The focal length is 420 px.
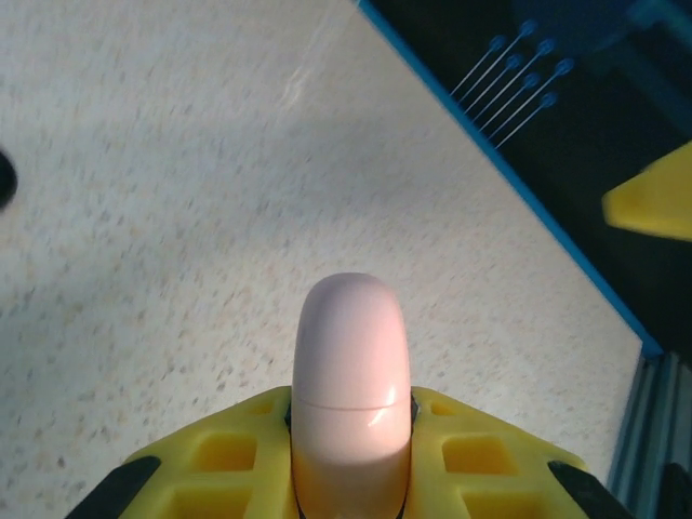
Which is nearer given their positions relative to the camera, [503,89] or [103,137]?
[103,137]

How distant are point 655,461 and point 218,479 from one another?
1.572 feet

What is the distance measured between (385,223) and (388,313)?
0.295m

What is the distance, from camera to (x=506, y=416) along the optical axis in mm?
315

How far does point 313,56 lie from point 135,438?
419 mm

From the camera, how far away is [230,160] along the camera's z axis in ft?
1.012

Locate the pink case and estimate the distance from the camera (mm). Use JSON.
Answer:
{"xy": [353, 356], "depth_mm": 71}

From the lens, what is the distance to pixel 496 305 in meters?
0.391

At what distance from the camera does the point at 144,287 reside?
0.222 metres

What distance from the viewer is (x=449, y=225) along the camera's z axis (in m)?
0.423

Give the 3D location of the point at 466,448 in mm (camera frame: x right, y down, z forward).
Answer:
(20, 31, 70)

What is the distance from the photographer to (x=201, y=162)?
0.961ft

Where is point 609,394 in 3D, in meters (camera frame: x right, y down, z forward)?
(0.260, 0.134, 0.412)

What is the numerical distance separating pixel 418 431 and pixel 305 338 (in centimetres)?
2.6

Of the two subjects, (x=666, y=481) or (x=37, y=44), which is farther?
(x=666, y=481)

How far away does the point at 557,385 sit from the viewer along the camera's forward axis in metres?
0.372

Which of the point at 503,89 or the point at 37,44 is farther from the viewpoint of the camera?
the point at 503,89

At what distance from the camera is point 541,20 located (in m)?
0.549
